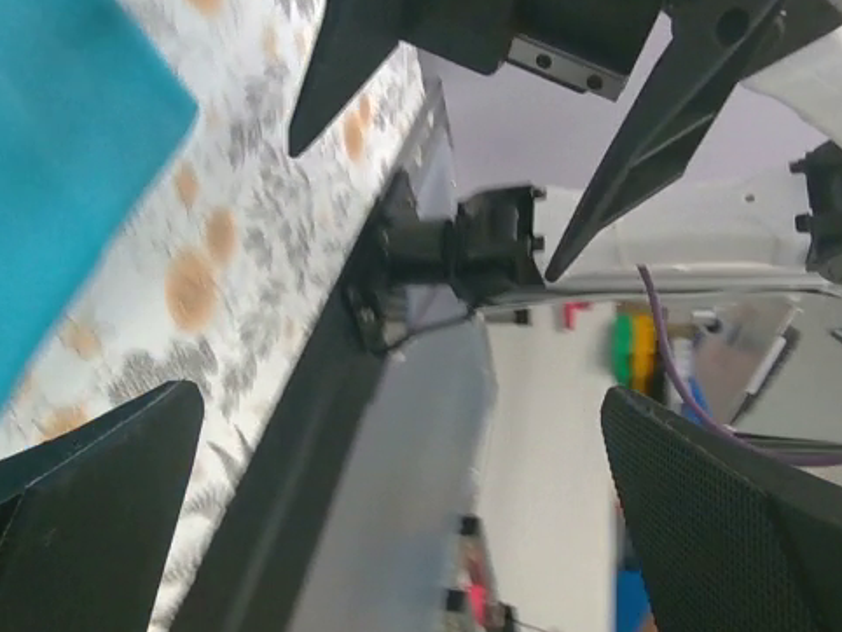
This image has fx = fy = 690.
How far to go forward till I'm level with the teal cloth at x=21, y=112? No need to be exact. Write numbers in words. one hundred twenty-five millimetres
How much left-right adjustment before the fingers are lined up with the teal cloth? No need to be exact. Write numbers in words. left by one hundred thirty-four millimetres
